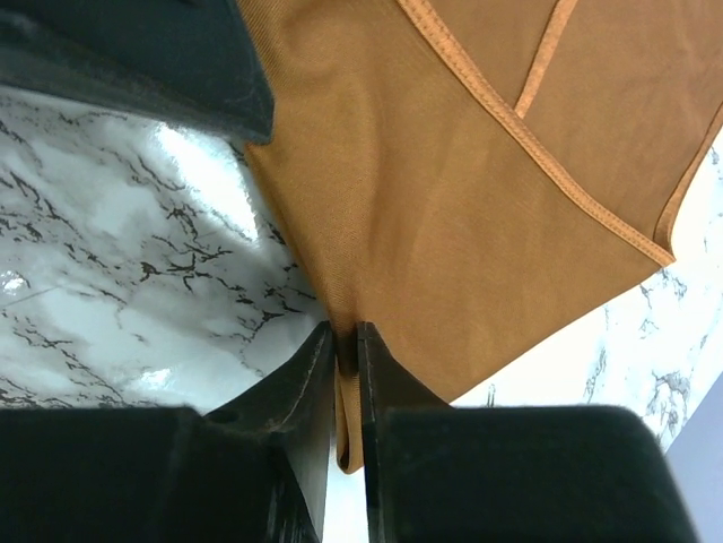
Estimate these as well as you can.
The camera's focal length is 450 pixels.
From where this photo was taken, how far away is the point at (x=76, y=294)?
The camera is 12.0 centimeters from the point at (x=76, y=294).

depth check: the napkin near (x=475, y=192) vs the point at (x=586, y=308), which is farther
The point at (x=586, y=308) is more distant.

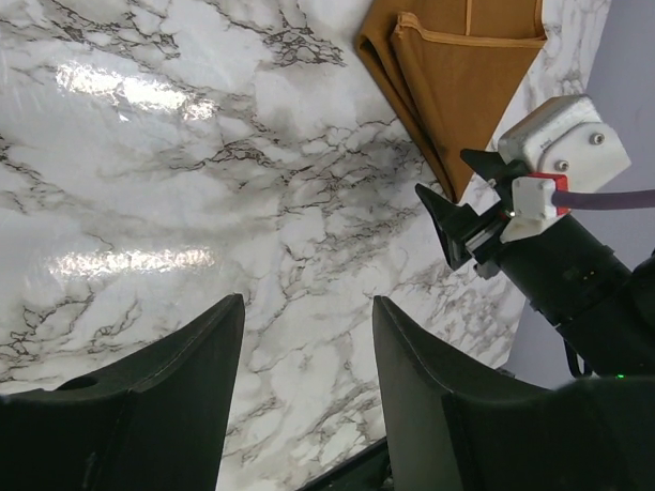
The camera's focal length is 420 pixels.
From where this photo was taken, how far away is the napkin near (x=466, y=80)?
The camera is 40.3 centimeters from the napkin near (x=466, y=80).

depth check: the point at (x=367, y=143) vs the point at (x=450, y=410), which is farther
The point at (x=367, y=143) is more distant.

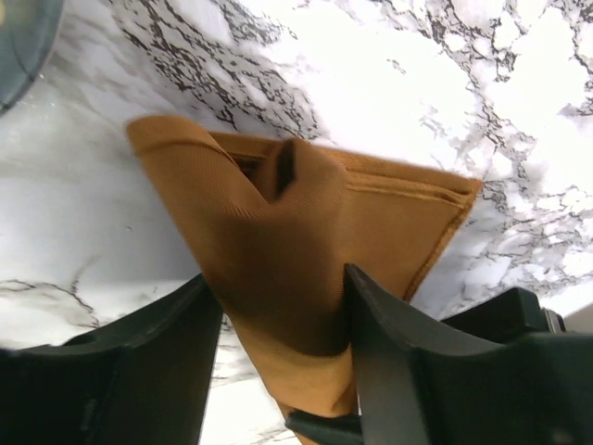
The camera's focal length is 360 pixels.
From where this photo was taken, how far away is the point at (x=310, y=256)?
The camera is 11.6 centimeters from the point at (x=310, y=256).

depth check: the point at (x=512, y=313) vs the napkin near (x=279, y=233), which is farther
The point at (x=512, y=313) is more distant.

